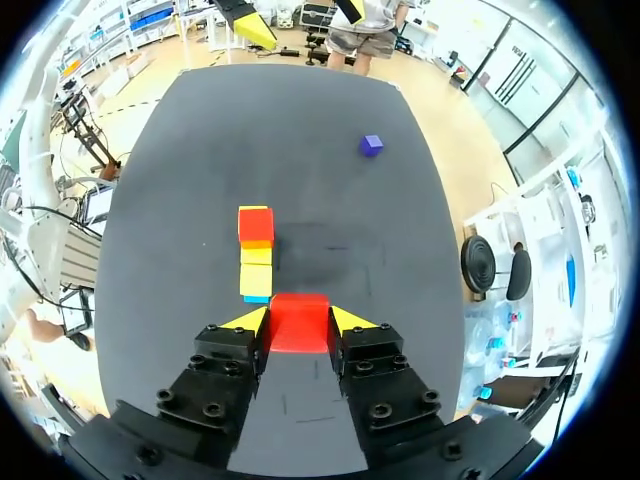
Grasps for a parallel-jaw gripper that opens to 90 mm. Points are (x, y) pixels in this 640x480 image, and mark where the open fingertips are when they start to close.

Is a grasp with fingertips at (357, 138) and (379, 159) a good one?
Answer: Yes

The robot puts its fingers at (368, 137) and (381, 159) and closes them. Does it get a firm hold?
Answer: Yes

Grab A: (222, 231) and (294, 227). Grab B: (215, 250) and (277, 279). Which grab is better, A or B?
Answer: A

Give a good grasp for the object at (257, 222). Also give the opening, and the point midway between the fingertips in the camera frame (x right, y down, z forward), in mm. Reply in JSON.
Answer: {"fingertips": [[232, 233], [284, 233]], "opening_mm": 53, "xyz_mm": [-49, 1, 209]}

